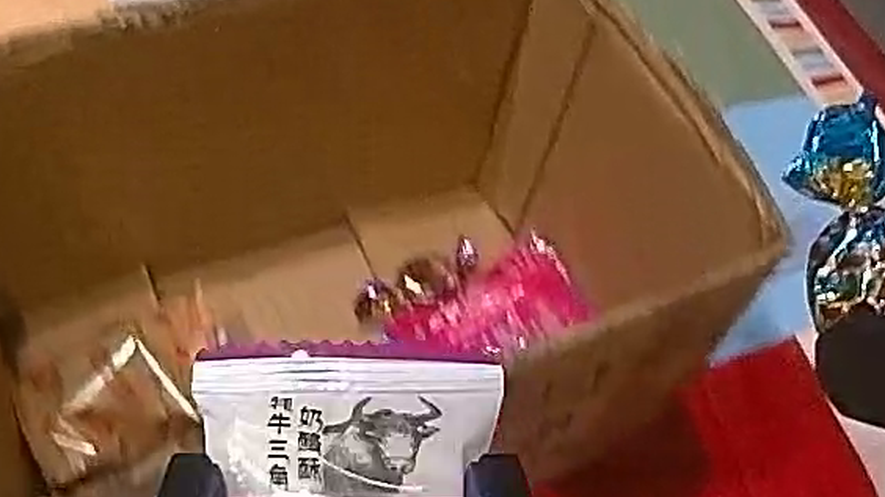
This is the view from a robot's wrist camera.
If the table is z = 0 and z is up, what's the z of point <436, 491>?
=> 23.2 centimetres
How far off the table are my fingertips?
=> 22.2 centimetres
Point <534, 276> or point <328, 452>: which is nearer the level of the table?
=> point <534, 276>
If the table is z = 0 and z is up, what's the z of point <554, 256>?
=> 3.8 centimetres
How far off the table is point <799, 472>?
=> 0.0 centimetres
